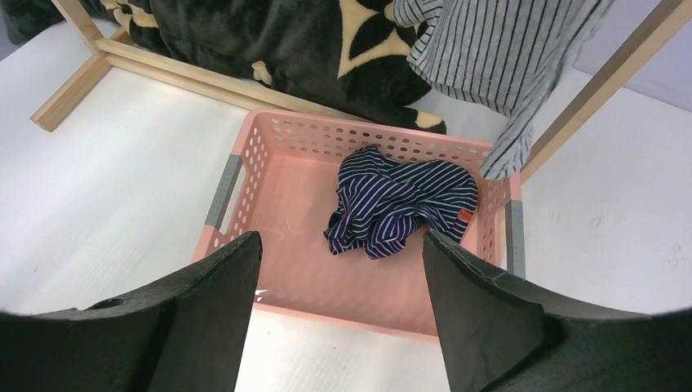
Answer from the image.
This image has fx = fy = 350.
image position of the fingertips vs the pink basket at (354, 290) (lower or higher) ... higher
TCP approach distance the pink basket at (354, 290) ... 8.3 cm
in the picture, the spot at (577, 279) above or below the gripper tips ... below
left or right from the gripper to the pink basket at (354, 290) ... right
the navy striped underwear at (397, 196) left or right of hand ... right
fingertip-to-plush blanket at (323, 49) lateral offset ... left by 2.0 cm
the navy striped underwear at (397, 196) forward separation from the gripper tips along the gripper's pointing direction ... 14.7 cm
